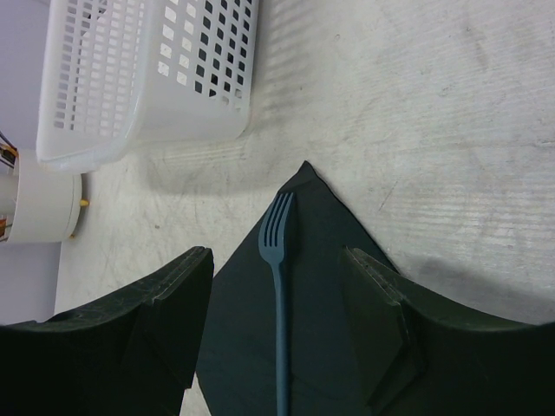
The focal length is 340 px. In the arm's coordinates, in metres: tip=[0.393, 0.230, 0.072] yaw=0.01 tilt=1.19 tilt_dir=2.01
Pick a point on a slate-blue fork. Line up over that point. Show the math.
Slate-blue fork: at (272, 236)
Where the gripper would land: (354, 251)
Gap right in the picture ≈ -0.051 m
Gap up in the picture ≈ 0.010 m
Picture right, in the arm's axes = (cos(yaw), sin(yaw)) = (cos(0.01), sin(0.01)) = (1.000, 0.010)
Picture up, in the arm's axes = (-sin(yaw), cos(yaw)) = (-0.010, 1.000)
Move = gap right × picture right + gap up × picture up = -0.051 × (1.000, 0.010) + 0.010 × (-0.010, 1.000) = (-0.051, 0.009) m
New position = tip + move = (0.393, 0.230) + (-0.051, 0.009) = (0.342, 0.239) m
Length of the move = √((-0.051)² + 0.009²) = 0.052 m
Lined up before the move (within 0.02 m)? 0.052 ≥ 0.02, so no
